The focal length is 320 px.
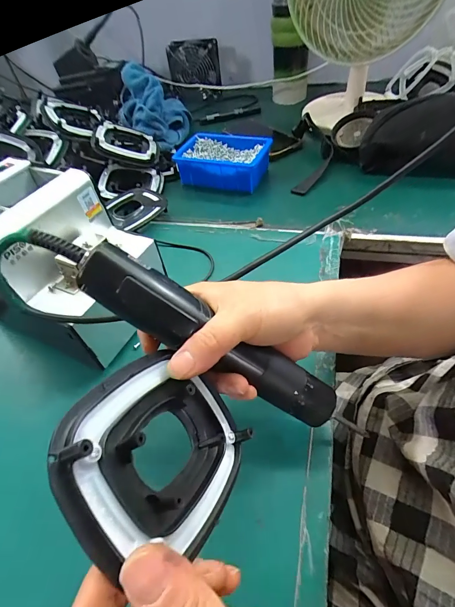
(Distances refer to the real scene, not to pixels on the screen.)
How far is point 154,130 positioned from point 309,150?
301mm

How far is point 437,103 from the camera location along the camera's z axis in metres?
0.480

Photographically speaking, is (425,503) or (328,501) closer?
(328,501)

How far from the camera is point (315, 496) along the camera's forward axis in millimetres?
243

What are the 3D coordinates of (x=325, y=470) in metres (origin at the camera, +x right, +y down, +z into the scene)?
(0.076, 0.129, 0.252)

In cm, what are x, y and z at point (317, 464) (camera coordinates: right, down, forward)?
(7.2, 12.7, 25.7)

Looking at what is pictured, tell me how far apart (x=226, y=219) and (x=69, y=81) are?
2.097ft

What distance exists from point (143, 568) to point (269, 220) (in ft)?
1.417

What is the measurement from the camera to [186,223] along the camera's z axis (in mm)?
494

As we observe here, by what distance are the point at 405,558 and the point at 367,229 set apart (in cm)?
36.4

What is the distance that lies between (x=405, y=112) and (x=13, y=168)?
539 mm

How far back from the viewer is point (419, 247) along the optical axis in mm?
425

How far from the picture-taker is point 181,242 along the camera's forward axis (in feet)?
1.514

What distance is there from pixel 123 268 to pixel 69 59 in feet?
2.668

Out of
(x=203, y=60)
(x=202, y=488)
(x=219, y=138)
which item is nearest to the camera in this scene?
(x=202, y=488)

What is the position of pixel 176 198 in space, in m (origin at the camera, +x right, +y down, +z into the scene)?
(-0.086, -0.178, 0.553)

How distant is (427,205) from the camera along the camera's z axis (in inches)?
18.24

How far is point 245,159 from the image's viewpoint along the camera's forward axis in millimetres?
564

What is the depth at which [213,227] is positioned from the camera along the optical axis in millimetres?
477

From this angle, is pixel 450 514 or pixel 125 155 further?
pixel 125 155

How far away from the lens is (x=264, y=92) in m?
0.875

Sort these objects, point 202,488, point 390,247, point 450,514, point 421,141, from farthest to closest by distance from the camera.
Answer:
point 421,141 → point 390,247 → point 450,514 → point 202,488

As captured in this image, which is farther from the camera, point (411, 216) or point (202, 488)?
point (411, 216)
